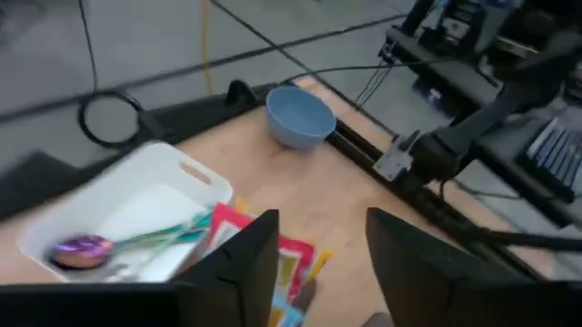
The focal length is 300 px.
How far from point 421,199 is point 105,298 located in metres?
0.659

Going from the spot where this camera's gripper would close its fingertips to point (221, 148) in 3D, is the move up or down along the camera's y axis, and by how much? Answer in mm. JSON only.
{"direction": "up", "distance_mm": 53}

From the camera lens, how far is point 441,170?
0.565 metres

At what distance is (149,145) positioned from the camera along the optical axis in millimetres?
402

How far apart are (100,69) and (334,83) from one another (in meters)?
1.843

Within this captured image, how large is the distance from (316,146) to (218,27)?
254.7cm

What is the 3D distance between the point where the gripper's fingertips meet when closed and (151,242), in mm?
352

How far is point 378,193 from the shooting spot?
621mm

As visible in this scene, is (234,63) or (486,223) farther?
(234,63)

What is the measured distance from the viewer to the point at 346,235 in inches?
20.46

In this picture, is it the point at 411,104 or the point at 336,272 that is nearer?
the point at 336,272

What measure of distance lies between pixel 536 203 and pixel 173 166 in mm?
866

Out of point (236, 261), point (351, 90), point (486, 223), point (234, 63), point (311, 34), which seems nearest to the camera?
point (236, 261)

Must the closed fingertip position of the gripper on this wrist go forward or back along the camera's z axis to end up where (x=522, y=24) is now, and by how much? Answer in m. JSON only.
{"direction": "forward", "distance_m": 0.198}

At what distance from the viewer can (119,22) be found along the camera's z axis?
2.272m

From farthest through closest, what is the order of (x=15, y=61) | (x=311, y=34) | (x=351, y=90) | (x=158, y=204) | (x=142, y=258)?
(x=311, y=34)
(x=351, y=90)
(x=15, y=61)
(x=158, y=204)
(x=142, y=258)

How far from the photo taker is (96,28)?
2.127m

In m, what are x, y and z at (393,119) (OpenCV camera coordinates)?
(0.877, -0.414, 2.583)

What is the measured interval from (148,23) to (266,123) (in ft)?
7.820

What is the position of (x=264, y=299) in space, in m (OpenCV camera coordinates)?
(-0.008, 0.036, 0.080)

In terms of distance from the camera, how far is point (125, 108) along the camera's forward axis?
1.657m

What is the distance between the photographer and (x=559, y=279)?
61.5cm

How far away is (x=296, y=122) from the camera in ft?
2.146

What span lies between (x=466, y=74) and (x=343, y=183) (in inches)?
24.88

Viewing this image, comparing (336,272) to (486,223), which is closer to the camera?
(336,272)

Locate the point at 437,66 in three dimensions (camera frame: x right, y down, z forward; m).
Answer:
(0.439, -0.304, 0.890)

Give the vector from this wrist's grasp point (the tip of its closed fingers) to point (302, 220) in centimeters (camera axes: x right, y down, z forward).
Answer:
(0.5, 7.4, 40.1)
